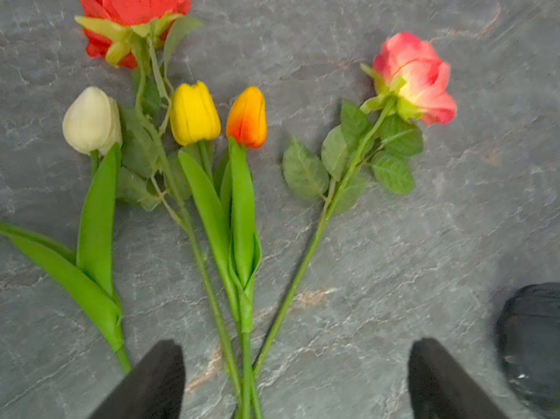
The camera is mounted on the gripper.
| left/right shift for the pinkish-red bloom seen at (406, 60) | Right: 10.3 centimeters |
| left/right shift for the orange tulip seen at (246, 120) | Left: 3.4 centimeters |
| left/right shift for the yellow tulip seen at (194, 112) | Left: 7.1 centimeters |
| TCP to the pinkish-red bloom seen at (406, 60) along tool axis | 25.4 centimeters |
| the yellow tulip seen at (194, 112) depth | 25.9 centimeters |
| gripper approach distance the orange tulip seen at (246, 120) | 19.4 centimeters |
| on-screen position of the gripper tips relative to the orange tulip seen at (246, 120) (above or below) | Below |
